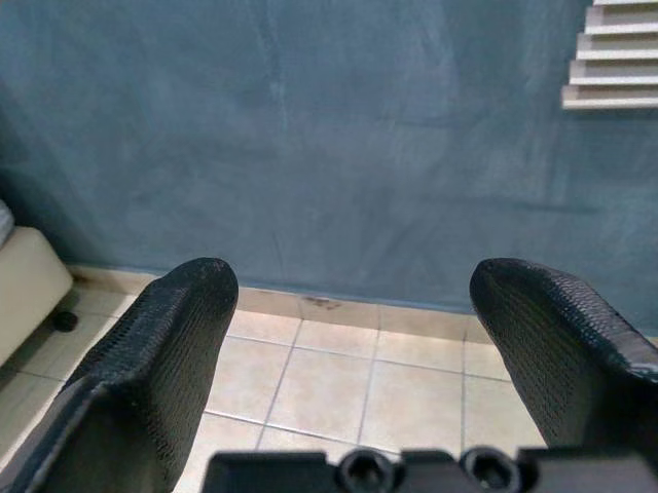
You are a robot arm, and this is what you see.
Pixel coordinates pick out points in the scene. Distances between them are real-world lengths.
How far off is the point at 459,141 from the point at 341,101?

The segment joining the point at 341,101 and the point at 459,141 has a length of 180 mm.

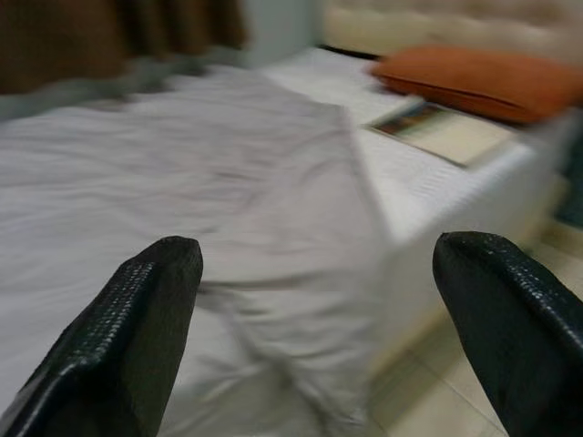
How far off is the point at 377,246 from the point at 404,73?

The segment joining the point at 404,73 and the point at 377,246 has a length of 626 mm.

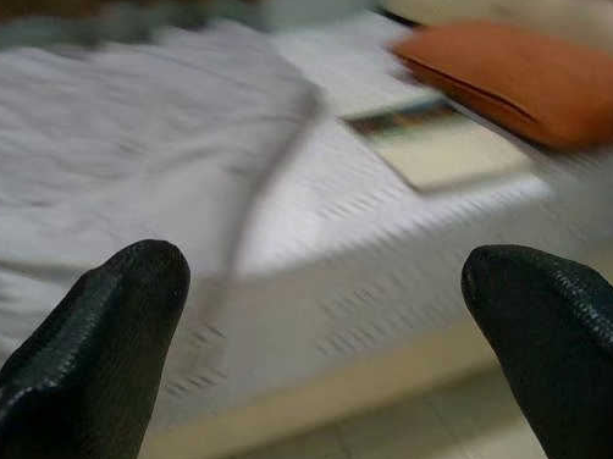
How far off is the point at 432,42 from the point at 37,390?

The segment joining the point at 37,390 and the point at 432,42 has a length of 971 mm.

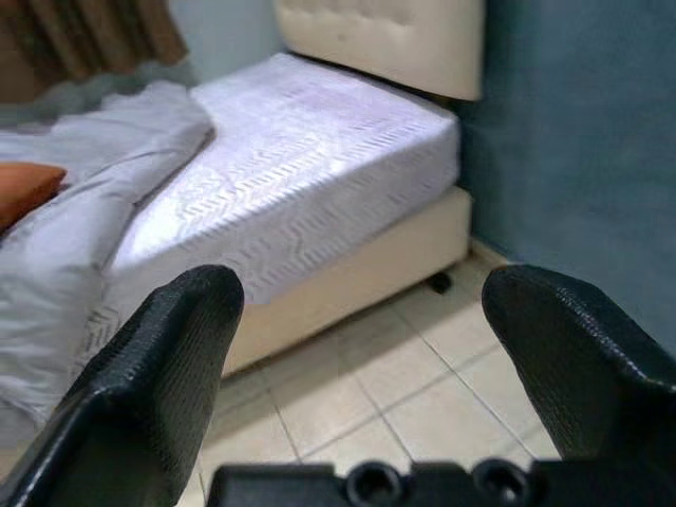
How far off is the point at 556,305 from the point at 288,311?

The segment joining the point at 288,311 and the point at 556,305 has a length of 835 mm.

